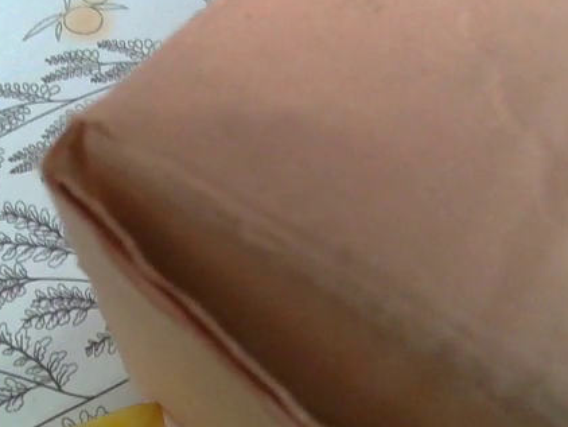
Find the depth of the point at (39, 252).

5.0 inches.

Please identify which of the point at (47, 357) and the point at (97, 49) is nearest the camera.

The point at (47, 357) is nearer the lens.

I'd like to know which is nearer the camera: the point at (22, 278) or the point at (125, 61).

The point at (22, 278) is closer to the camera.

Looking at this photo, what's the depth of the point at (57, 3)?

The depth is 6.2 inches.

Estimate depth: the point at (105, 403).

Depth: 4.6 inches.

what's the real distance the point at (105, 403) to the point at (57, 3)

That's roughly 4.7 inches.

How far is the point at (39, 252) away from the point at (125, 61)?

Looks like 2.5 inches.

